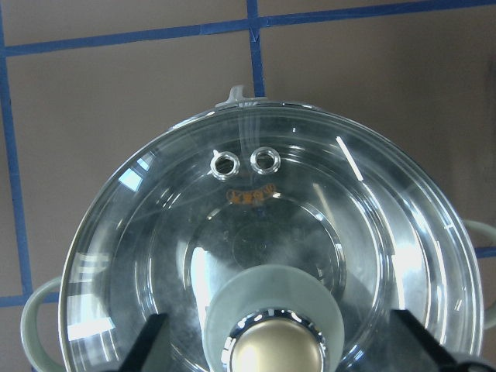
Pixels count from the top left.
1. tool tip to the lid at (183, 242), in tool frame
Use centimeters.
left: 6.5 cm, up: 0.3 cm, forward: 12.3 cm
